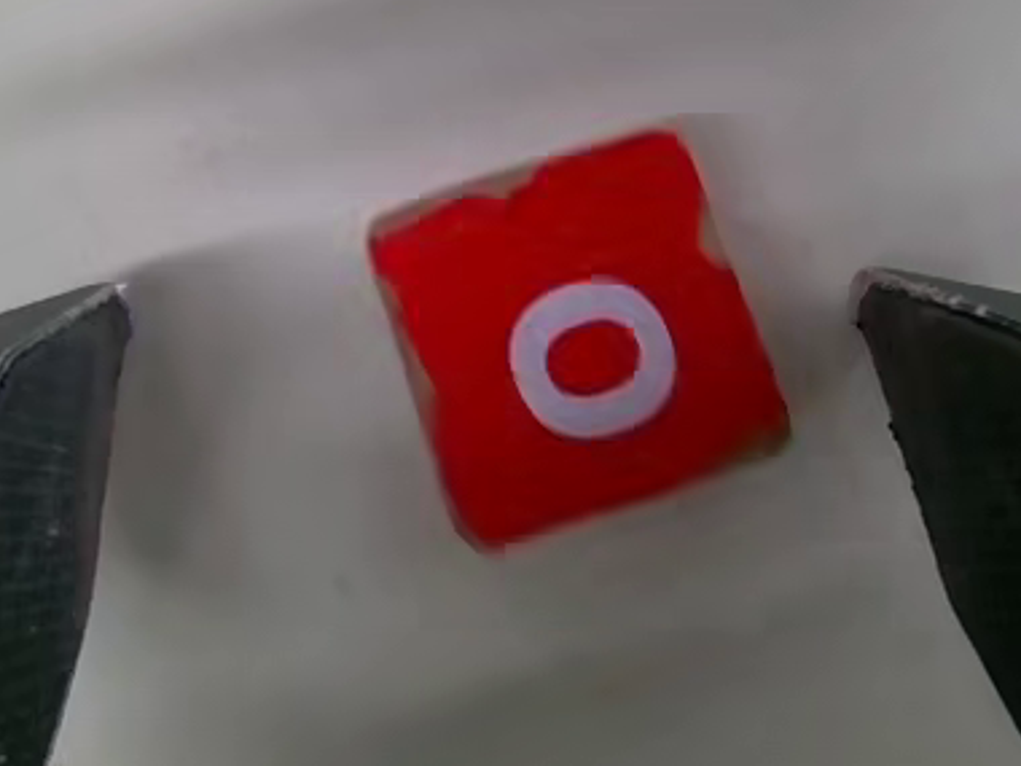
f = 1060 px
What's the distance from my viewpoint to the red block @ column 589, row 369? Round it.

10 centimeters or so.

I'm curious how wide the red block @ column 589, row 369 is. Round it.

Looks like 3 centimeters.

